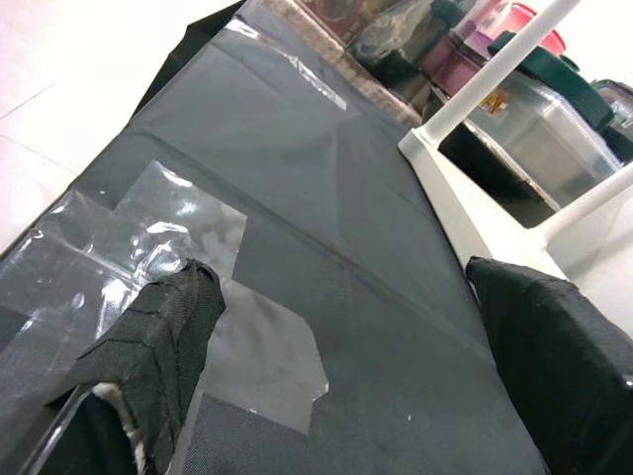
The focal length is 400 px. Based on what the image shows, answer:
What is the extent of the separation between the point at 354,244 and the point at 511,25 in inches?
46.83

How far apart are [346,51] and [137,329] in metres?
1.08

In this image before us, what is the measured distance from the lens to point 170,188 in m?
0.19

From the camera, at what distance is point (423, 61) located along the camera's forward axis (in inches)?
44.27

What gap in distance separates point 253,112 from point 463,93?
0.38 m

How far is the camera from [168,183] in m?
0.19

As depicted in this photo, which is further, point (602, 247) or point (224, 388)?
point (602, 247)

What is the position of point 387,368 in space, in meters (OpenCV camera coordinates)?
(0.034, 0.066, 0.206)

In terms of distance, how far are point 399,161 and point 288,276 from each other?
0.39 meters

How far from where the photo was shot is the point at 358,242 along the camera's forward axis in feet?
0.93

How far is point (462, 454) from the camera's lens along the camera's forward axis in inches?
7.85

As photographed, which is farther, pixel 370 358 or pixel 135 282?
pixel 370 358

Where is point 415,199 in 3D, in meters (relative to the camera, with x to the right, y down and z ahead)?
(0.114, -0.048, 0.482)

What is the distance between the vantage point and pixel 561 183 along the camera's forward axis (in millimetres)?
885

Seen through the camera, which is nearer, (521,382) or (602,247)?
(521,382)

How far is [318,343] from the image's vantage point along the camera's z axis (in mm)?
182

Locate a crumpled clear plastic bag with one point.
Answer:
(148, 237)

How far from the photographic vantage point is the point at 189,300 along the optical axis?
8.3cm
